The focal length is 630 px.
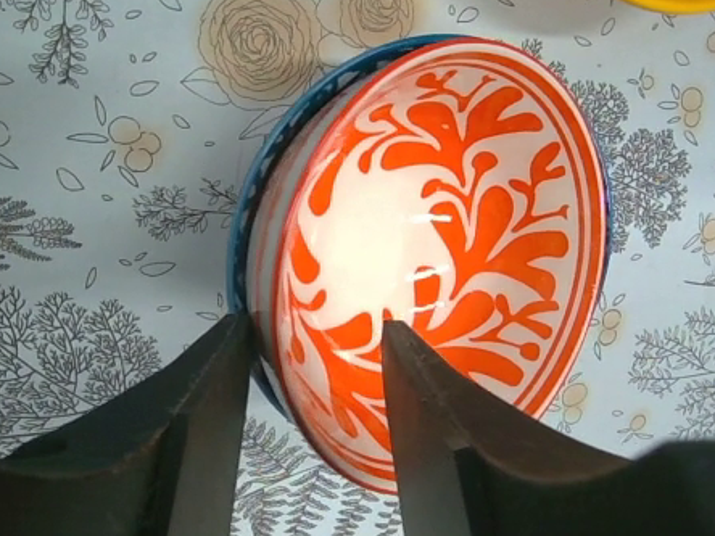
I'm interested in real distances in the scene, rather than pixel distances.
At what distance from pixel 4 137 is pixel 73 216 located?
3.0 cm

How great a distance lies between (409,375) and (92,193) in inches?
5.13

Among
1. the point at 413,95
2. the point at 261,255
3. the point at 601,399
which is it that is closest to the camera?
the point at 261,255

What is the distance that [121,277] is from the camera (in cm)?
20.0

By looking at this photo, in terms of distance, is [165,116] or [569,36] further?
[569,36]

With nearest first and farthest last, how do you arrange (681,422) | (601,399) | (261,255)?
(261,255) < (601,399) < (681,422)

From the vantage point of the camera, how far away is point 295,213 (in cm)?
13.1

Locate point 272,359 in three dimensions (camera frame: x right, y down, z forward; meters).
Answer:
(-0.019, 0.020, 0.139)

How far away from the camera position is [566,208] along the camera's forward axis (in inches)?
7.29

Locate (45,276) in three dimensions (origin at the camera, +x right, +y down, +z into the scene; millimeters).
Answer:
(-98, 3, 192)

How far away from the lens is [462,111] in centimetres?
17.6

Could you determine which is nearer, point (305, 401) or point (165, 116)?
point (305, 401)

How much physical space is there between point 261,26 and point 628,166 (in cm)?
15.7

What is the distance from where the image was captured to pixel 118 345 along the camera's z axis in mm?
206

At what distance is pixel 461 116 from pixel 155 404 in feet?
0.403

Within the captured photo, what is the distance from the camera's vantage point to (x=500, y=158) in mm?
186

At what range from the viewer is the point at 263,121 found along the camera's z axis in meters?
0.203

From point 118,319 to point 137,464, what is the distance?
0.496 ft

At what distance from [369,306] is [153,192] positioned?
0.077 metres

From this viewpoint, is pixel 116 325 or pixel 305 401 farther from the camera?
pixel 116 325

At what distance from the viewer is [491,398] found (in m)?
0.097

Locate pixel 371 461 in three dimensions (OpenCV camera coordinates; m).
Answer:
(0.003, 0.050, 0.164)

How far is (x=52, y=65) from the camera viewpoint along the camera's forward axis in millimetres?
177
